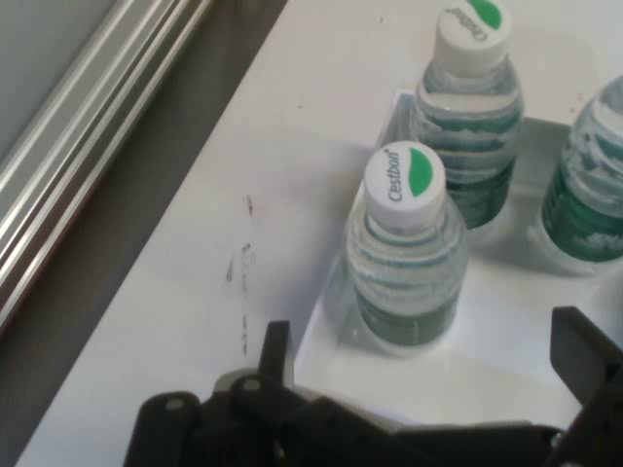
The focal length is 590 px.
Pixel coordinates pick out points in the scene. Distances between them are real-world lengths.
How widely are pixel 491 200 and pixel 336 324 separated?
0.398ft

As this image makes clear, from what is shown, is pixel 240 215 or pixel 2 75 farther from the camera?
pixel 2 75

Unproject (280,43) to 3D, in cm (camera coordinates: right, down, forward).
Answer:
(-2.7, -16.6, 51.8)

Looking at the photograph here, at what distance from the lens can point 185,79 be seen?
68.4cm

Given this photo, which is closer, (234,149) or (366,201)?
(366,201)

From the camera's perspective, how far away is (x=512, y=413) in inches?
14.17

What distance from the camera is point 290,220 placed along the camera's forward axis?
441 mm

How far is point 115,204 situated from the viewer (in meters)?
0.60

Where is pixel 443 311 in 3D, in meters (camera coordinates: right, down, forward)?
(0.068, 0.041, 0.308)

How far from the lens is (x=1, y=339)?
0.53m

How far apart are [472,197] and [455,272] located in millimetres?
81

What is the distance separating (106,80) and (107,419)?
0.34 m

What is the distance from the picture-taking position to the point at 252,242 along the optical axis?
17.25 inches

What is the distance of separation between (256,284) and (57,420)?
0.528 feet

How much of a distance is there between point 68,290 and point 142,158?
15.8 centimetres

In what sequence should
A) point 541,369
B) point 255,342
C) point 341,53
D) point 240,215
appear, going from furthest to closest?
point 341,53 → point 240,215 → point 255,342 → point 541,369

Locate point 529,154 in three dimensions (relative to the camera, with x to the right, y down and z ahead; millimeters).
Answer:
(145, -53, 395)

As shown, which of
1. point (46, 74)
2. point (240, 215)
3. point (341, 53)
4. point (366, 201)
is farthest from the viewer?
point (46, 74)

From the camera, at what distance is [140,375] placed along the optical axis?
1.337ft

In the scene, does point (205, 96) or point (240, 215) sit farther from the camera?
point (205, 96)

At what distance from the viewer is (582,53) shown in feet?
1.52

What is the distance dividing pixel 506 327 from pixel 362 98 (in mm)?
213

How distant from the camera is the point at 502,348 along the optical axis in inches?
14.83
